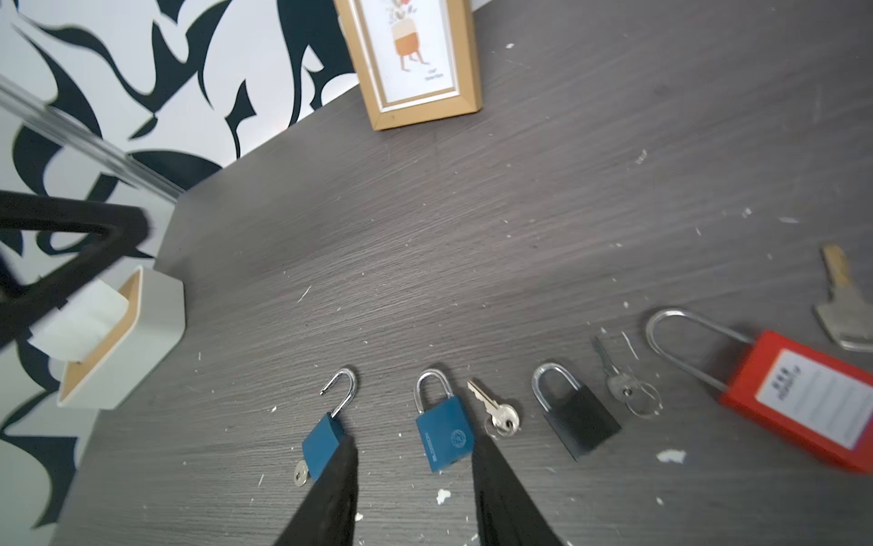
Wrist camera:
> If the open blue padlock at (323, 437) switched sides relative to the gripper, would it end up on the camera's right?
yes
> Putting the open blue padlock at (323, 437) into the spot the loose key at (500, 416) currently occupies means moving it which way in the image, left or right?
right
